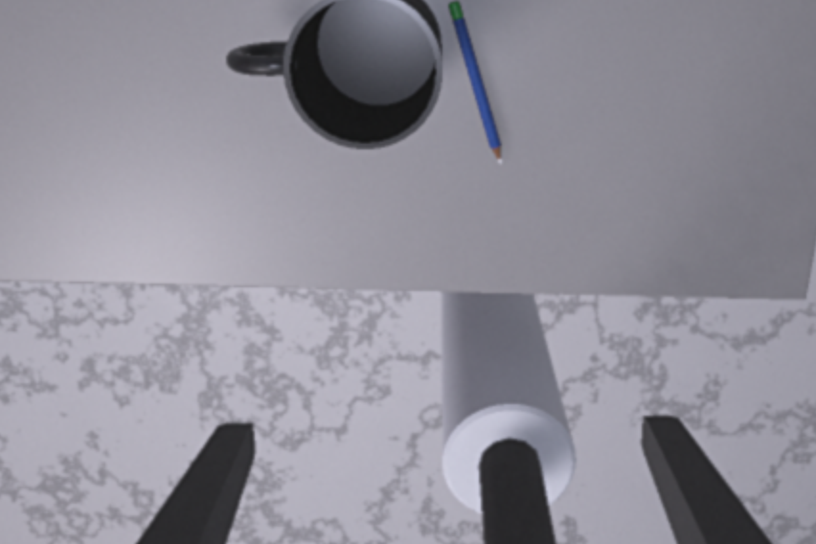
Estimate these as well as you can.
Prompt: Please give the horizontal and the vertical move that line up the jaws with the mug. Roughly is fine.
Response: left: 50 mm, then up: 2 mm

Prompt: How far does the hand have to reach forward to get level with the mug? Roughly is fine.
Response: 375 mm

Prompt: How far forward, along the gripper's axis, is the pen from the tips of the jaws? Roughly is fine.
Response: 371 mm

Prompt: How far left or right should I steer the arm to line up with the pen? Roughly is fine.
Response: right: 20 mm

